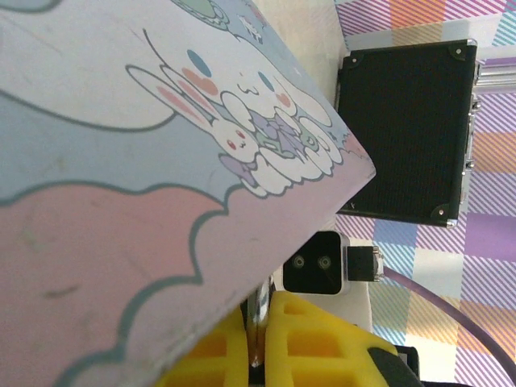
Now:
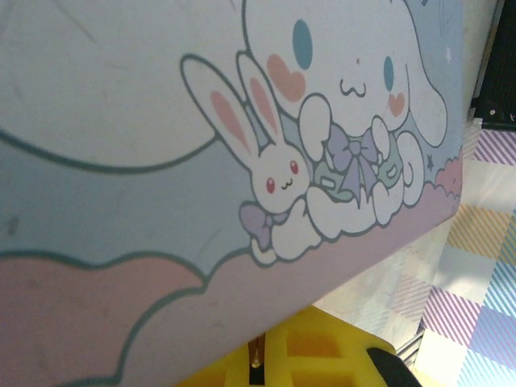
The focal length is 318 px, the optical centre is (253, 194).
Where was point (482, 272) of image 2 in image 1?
hidden
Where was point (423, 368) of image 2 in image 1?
out of view
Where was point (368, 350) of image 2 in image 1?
on the gripper
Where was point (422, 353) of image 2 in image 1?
out of view
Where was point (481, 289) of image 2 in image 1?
hidden
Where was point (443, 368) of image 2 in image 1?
out of view
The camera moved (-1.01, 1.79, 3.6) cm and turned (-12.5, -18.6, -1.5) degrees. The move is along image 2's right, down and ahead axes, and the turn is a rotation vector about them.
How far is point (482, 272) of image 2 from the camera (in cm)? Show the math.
Match in image 1: hidden, so can't triangulate
Estimated depth ≈ 59.3 cm
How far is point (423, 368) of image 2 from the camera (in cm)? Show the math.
Match in image 1: out of view, so can't triangulate
Estimated depth ≈ 64.5 cm
